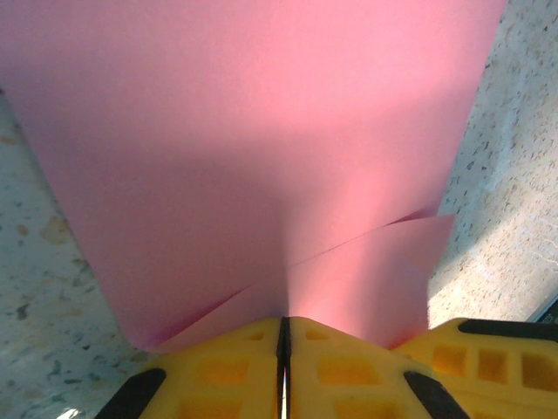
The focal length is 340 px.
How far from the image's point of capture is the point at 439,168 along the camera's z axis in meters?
0.107

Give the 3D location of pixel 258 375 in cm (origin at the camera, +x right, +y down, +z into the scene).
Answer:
(-0.4, 3.0, 6.1)

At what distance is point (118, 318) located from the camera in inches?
2.46

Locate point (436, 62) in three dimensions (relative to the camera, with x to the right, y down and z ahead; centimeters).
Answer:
(4.0, -3.7, 8.5)

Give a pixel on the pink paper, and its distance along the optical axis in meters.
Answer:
(261, 148), 0.066 meters

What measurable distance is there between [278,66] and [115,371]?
67 millimetres

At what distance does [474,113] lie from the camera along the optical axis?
108 millimetres

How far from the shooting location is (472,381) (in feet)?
0.326

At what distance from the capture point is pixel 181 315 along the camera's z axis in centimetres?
7.1

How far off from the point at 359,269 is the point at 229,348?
0.160 feet

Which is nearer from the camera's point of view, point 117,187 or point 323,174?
point 117,187

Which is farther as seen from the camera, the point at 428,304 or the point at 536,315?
the point at 536,315

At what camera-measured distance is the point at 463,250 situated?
0.151 meters

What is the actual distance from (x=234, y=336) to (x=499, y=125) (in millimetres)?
116

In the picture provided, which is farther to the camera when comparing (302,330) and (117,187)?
(302,330)

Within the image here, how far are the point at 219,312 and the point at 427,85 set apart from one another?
7.6 cm

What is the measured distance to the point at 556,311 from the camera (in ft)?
1.255

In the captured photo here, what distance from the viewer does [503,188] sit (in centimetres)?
14.9
